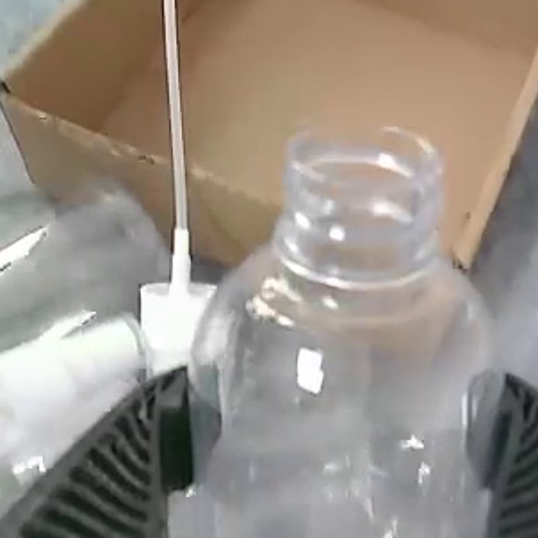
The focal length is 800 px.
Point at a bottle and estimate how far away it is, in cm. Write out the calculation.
Pixel: (348, 383)
Endpoints: (195, 398), (496, 398)
Span in pixels = 496 − 195 = 301 px
True span ≈ 4.5 cm
Depth = focal length × true span ÷ span in pixels = 800 × 4.5 ÷ 301 = 12.0 cm
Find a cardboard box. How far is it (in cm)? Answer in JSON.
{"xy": [341, 9], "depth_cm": 35.4}
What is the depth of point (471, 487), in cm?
12.1
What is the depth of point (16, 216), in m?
0.28
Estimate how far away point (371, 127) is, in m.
0.32
